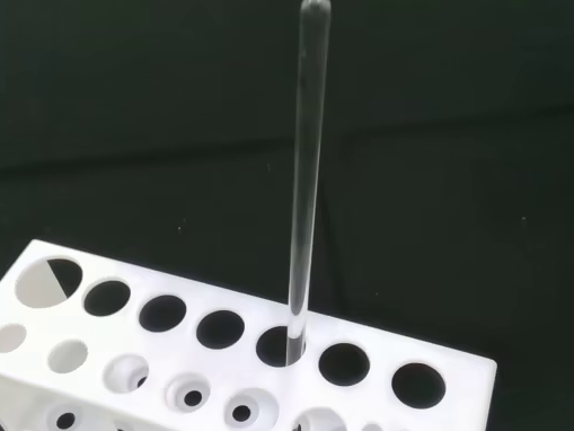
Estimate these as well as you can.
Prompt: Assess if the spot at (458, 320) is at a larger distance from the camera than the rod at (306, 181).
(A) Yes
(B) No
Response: (A) Yes

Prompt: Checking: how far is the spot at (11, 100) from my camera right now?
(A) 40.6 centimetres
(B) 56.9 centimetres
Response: (B) 56.9 centimetres

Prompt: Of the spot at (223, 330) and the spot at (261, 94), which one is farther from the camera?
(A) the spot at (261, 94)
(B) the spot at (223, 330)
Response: (A) the spot at (261, 94)

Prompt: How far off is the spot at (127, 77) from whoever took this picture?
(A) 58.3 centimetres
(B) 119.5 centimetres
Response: (A) 58.3 centimetres

